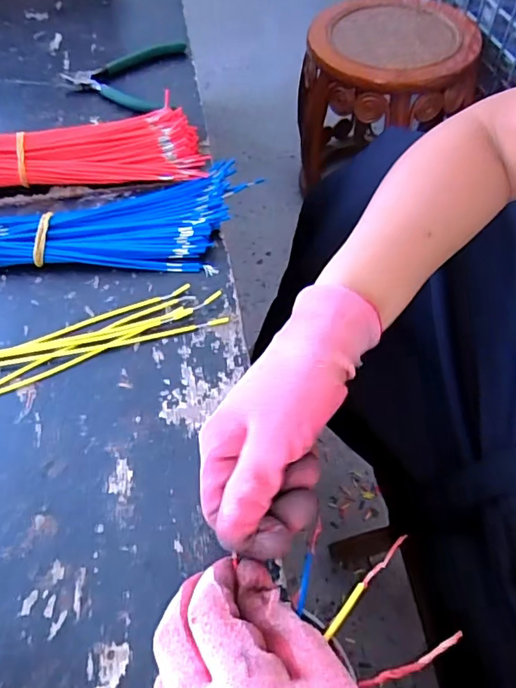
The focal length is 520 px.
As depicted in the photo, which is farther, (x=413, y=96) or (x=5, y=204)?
(x=413, y=96)

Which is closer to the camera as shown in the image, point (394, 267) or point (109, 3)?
point (394, 267)

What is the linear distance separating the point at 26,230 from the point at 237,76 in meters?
1.279

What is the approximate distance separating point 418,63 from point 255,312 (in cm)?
55.1

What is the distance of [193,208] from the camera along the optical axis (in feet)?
1.448

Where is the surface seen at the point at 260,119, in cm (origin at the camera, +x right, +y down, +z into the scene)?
(0.7, -61.4, 134.3)

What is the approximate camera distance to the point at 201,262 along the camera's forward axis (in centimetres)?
42.2

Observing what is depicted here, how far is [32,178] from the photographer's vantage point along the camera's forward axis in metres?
0.456

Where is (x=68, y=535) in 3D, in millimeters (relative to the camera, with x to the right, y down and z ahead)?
(-116, 114, 326)

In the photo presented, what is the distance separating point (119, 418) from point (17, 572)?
0.346 feet

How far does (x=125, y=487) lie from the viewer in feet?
1.111

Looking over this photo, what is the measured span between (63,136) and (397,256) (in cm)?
33.9

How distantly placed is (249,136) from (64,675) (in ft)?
4.131

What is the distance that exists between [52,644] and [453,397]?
344mm

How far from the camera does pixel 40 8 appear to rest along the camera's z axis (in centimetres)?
65.1

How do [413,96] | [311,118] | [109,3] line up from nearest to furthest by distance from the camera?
[109,3] < [413,96] < [311,118]

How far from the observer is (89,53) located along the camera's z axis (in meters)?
0.586

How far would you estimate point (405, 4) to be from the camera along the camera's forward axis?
0.982 m

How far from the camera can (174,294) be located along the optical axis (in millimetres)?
407

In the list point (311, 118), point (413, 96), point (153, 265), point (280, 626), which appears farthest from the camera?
point (311, 118)

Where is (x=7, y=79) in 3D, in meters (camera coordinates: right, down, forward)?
(-0.294, -0.312, 0.564)

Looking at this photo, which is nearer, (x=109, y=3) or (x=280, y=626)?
(x=280, y=626)

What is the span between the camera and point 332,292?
0.288 m
